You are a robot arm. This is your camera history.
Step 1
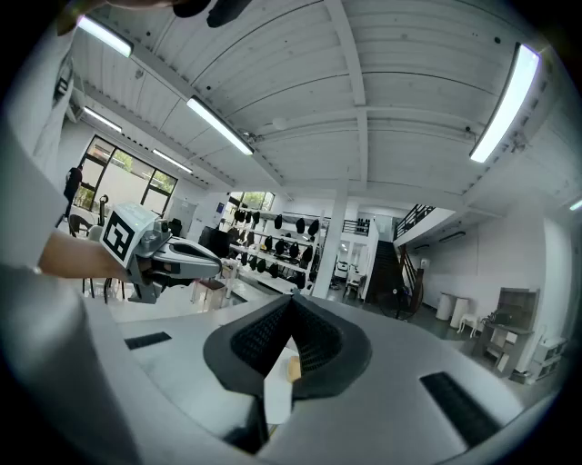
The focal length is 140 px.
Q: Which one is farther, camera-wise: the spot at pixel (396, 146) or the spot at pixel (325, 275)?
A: the spot at pixel (325, 275)
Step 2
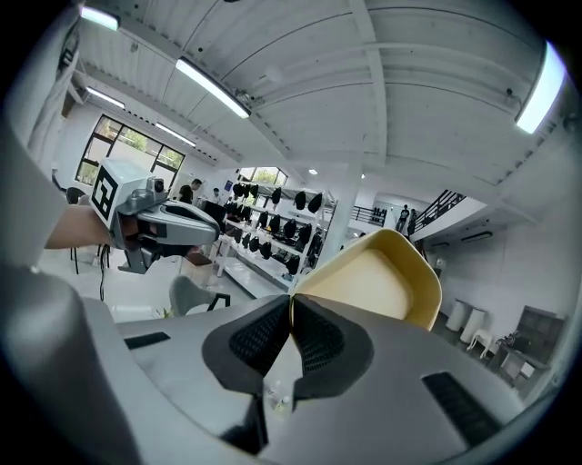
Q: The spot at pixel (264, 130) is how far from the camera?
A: 7.4 ft
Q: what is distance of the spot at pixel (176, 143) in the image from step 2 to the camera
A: 13.3 ft
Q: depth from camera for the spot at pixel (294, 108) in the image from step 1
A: 4.8 ft
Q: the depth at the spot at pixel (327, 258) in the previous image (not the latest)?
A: 8.2 ft
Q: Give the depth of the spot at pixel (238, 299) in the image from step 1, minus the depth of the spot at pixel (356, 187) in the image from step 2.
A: 1.6 ft
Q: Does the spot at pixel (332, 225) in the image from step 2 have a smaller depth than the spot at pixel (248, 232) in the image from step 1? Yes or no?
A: yes
